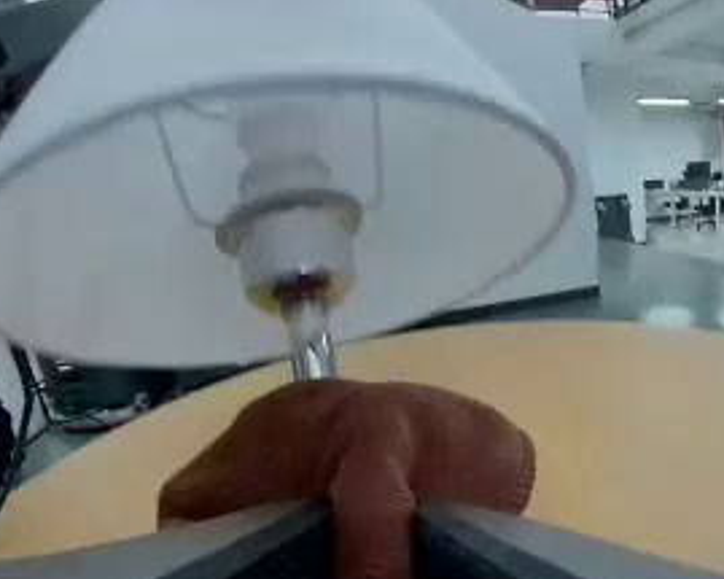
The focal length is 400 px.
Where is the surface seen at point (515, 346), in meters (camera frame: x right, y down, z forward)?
(0.212, 0.078, 0.536)

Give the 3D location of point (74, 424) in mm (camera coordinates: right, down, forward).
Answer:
(-1476, 672, 1780)

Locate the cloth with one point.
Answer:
(351, 486)

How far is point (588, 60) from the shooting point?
367.7cm

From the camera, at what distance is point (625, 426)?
0.312 metres

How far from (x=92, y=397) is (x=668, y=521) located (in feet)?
7.511

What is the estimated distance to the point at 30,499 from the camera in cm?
31.8

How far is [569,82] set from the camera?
8.141 feet

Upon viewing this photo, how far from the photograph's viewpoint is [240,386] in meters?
0.545

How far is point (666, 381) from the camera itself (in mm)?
366

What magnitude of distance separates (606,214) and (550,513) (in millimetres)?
5551

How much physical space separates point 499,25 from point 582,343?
2.666 metres

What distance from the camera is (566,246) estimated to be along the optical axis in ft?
8.952

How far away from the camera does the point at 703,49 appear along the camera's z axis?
10.067ft
